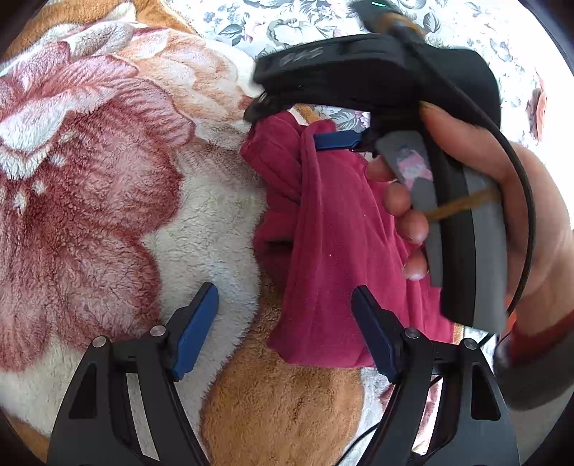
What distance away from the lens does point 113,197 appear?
0.296ft

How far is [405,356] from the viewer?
6.3 cm

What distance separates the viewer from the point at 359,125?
1.001 ft

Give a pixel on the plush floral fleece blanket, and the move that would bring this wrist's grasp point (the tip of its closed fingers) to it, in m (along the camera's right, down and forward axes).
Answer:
(107, 179), offset (-0.096, -0.065, -0.041)

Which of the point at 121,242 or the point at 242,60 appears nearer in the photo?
the point at 121,242

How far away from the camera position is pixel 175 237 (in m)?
0.111

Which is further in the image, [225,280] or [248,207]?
[248,207]

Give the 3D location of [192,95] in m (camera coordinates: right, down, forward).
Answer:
(-0.080, -0.121, 0.152)

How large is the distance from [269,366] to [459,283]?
118mm

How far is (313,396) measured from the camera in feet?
0.422

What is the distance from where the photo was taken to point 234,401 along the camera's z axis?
0.323 feet

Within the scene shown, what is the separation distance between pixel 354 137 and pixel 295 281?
14.3 centimetres

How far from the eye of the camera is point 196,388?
88 millimetres

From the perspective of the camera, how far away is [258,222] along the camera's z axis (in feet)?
0.515

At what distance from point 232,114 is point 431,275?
0.649 ft

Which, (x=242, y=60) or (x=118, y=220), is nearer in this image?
(x=118, y=220)

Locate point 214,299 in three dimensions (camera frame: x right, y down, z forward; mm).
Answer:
(-36, 33, 106)

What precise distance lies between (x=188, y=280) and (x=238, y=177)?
84 millimetres
